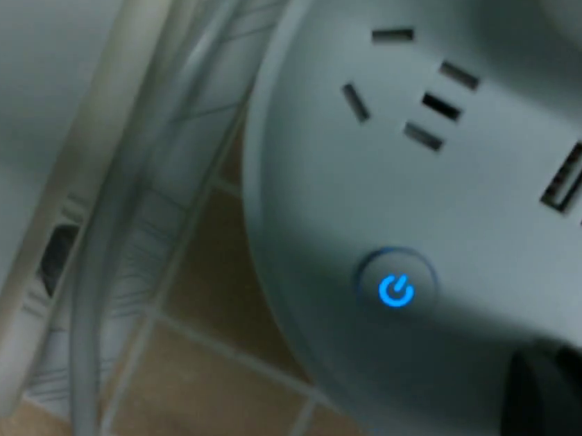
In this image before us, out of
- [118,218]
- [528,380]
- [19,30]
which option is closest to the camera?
[528,380]

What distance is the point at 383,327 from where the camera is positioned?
0.386ft

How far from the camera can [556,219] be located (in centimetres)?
10.8

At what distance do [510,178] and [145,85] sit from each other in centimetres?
7.8

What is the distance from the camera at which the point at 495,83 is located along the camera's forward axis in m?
0.107

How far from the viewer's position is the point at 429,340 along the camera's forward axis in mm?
116

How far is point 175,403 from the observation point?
159 mm

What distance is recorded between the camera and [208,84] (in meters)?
0.137

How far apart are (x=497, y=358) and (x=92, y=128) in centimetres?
8.7

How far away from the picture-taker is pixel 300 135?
0.115m

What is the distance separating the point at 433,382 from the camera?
11.8cm

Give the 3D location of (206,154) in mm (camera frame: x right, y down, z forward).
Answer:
(-19, -15, 147)

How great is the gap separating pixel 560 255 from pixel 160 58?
90 mm

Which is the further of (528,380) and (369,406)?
(369,406)

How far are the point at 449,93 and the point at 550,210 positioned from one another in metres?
0.027

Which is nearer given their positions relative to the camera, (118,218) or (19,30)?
(19,30)

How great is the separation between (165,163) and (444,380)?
79 mm

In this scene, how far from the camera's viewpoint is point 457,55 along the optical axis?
0.108 m

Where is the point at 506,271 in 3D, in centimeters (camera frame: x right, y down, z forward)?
(3.9, 1.0, 11.1)

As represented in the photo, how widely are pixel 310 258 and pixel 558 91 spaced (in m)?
0.052

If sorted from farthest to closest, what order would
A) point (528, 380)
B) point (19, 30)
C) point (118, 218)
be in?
point (118, 218)
point (19, 30)
point (528, 380)

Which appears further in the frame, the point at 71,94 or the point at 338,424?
the point at 338,424

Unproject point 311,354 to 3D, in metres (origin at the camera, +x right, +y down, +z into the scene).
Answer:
(0.004, 0.027, 0.123)
